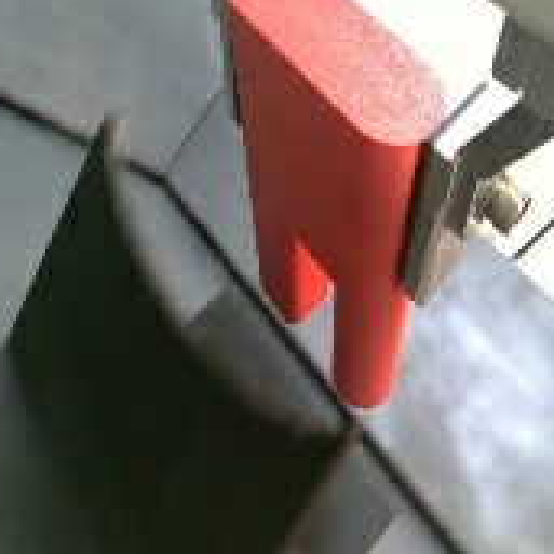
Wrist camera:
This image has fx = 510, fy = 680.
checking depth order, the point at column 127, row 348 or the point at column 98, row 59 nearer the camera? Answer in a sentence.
That's the point at column 127, row 348.
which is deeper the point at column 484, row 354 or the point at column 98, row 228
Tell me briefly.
Looks like the point at column 484, row 354.
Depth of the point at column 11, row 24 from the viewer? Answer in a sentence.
That's 0.364 m.
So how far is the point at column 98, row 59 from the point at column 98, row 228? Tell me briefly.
Close to 0.295 m.
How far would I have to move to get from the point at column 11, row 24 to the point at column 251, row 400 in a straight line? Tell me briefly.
approx 0.334 m
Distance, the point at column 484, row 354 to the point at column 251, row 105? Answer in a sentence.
They're about 0.302 m apart.
